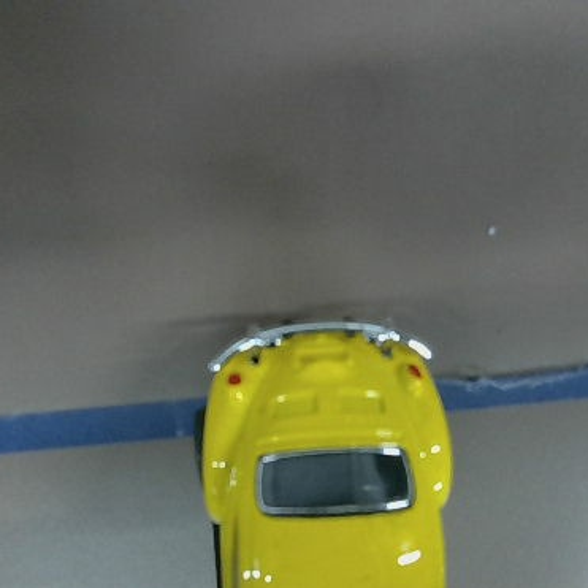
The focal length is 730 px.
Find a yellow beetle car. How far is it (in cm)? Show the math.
Pixel: (327, 455)
Edge pixels: (218, 541), (442, 539)
Apparent size = sqrt((442 - 218)**2 + (541 - 539)**2) = 224 px
Real size ~ 4.0 cm
Distance from the camera = focal length * real size / apparent size = 730 * 4.0 / 224 = 13.0 cm
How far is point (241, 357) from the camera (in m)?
0.142
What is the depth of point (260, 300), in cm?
15.8
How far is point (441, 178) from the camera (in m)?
0.148
